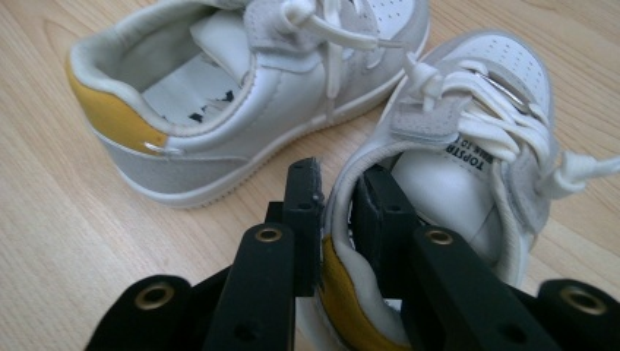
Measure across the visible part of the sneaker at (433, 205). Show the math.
Physical size ≈ 6.0 cm
Endpoints: (364, 143), (518, 281)
Size in pixels = √((518 - 364)² + (281 - 143)²) = 207 px
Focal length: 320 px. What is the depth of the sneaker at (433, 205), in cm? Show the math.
Distance from the camera = focal length × physical size / size in pixels = 320 × 6.0 / 207 = 9.3 cm
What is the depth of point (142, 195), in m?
0.148
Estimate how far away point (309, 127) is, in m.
0.143
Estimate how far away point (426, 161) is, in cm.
9.9
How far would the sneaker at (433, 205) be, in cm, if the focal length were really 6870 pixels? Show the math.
Distance from the camera = focal length × physical size / size in pixels = 6870 × 6.0 / 207 = 199.1 cm
